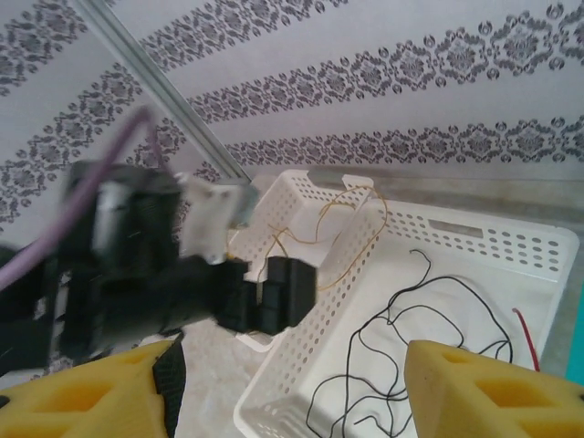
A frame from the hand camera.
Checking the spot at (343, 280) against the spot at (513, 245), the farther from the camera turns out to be the spot at (343, 280).
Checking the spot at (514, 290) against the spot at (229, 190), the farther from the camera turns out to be the spot at (514, 290).
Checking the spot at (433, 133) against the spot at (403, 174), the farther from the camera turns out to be the spot at (403, 174).
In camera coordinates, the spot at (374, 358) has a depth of 453 mm.
